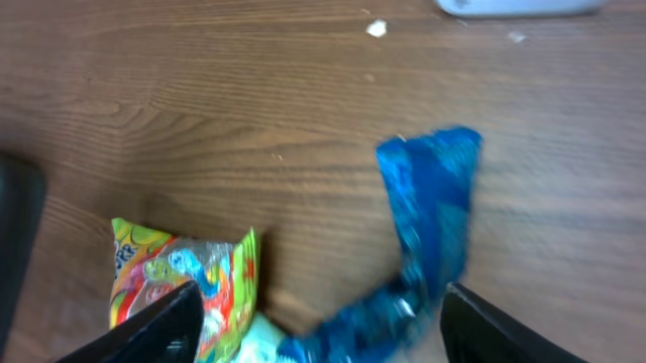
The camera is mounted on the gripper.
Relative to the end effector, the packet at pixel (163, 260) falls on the left.
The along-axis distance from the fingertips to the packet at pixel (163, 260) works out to 12.3 centimetres.
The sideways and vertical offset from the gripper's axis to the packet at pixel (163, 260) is 11.8 centimetres left and 8.4 centimetres down.
